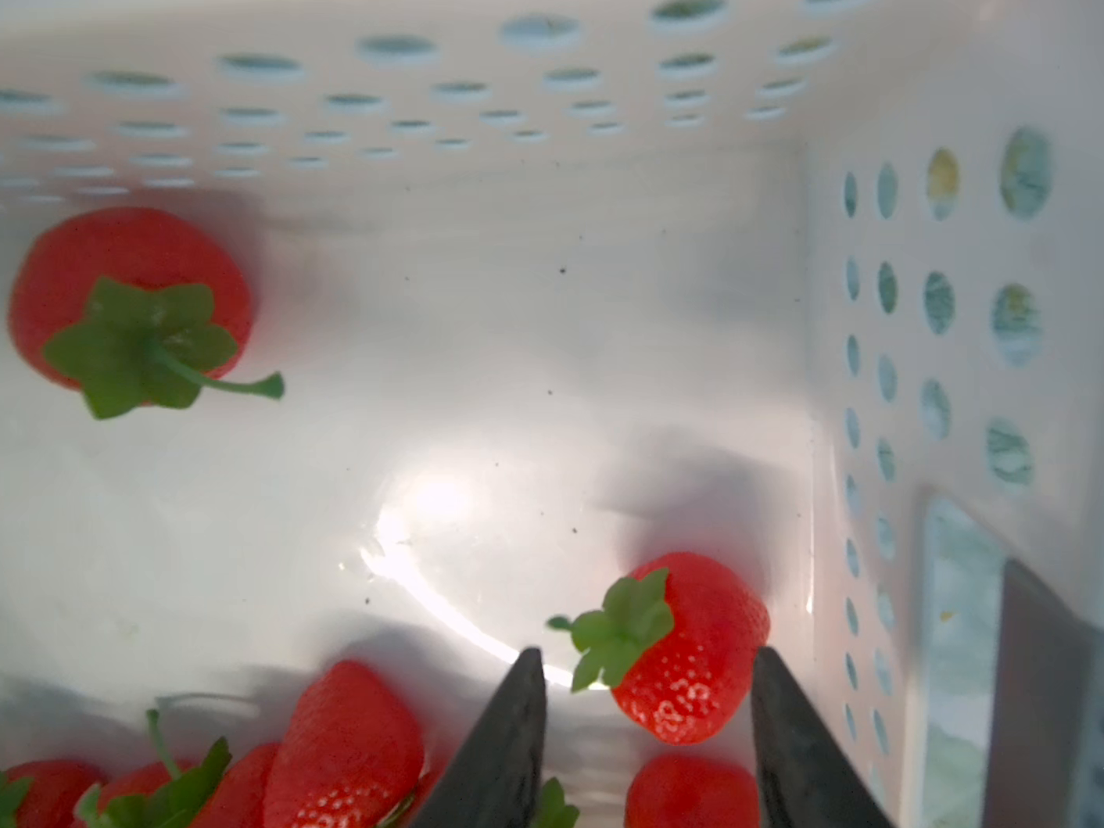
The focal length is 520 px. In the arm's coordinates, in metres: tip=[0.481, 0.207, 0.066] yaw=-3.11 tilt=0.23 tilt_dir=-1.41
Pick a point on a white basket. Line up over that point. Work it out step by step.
White basket: pixel (560, 322)
Going straight down, the gripper lands at: (632, 586)
Gap right in the image ≈ -0.018 m
Gap up in the image ≈ 0.055 m
Image right, in the arm's axes = (cos(yaw), sin(yaw)) = (cos(-3.11), sin(-3.11)) = (-1.000, -0.032)
Image up, in the arm's axes = (-sin(yaw), cos(yaw)) = (0.032, -1.000)
Move = gap right × image right + gap up × image up = -0.018 × (-1.000, -0.032) + 0.055 × (0.032, -1.000) = (0.020, -0.054) m
Target = tip + move = (0.481, 0.207) + (0.020, -0.054) = (0.501, 0.153) m
Distance to move = √(0.020² + (-0.054)²) = 0.058 m
Lined up to begin with (within 0.02 m)? 0.058 ≥ 0.02, so no
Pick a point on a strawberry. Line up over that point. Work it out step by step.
Strawberry: pixel (669, 645)
Going straight down, the gripper lands at: (632, 586)
Gap right in the image ≈ 0.009 m
Gap up in the image ≈ -0.011 m
Image right, in the arm's axes = (cos(yaw), sin(yaw)) = (cos(-3.11), sin(-3.11)) = (-1.000, -0.032)
Image up, in the arm's axes = (-sin(yaw), cos(yaw)) = (0.032, -1.000)
Move = gap right × image right + gap up × image up = 0.009 × (-1.000, -0.032) + (-0.011) × (0.032, -1.000) = (-0.009, 0.011) m
Target = tip + move = (0.481, 0.207) + (-0.009, 0.011) = (0.472, 0.218) m
Distance to move = √((-0.009)² + 0.011²) = 0.014 m
Lined up to begin with (within 0.02 m)? 0.014 < 0.02, so yes
